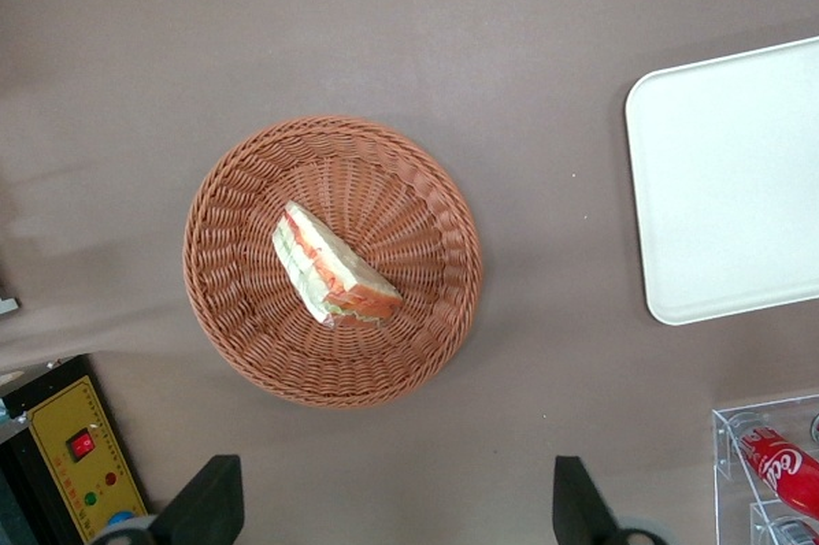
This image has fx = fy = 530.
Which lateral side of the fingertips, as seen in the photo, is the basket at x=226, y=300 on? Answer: Left.
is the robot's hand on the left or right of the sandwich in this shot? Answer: Right.
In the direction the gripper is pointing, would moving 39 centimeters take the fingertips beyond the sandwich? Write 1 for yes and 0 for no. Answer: 1
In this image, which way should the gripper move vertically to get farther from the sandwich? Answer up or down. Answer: Down.
